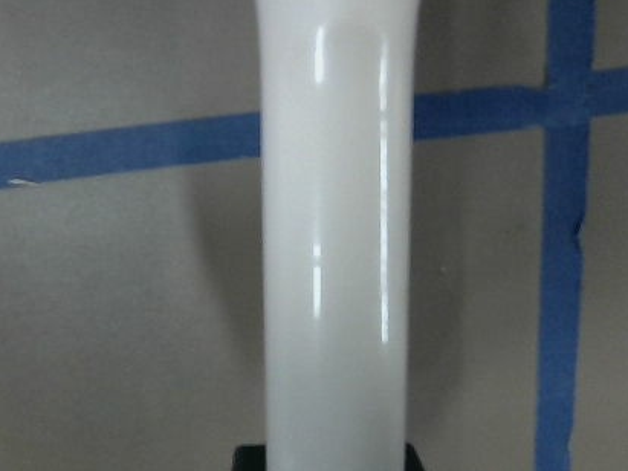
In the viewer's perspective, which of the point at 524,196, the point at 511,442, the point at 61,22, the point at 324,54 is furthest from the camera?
the point at 511,442

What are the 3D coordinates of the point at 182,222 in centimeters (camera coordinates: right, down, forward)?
(-3.0, -0.3, 16.1)

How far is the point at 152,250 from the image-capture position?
0.16 m

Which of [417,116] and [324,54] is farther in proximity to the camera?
[417,116]

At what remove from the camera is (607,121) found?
0.16m

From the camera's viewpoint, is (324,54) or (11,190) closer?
(324,54)

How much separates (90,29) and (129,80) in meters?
0.01

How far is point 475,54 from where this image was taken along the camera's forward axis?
15.2 cm

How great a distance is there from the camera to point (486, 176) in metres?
0.16

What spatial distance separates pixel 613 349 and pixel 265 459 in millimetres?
93

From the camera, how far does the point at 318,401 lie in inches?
4.62

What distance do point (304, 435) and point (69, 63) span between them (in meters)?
0.09

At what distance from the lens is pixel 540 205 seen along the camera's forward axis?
0.545ft

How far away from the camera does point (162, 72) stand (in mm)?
148

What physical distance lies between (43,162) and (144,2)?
0.04 meters

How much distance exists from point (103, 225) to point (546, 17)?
0.11 meters

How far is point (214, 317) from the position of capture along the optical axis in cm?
17.1

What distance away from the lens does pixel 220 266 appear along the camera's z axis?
166 mm

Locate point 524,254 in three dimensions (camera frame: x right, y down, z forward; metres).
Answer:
(0.049, 0.004, 0.170)

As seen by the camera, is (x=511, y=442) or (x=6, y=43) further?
(x=511, y=442)

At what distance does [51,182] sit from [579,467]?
15.5cm

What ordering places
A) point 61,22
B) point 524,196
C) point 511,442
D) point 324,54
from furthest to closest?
point 511,442, point 524,196, point 61,22, point 324,54

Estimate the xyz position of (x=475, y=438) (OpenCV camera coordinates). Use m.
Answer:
(0.042, 0.053, 0.189)
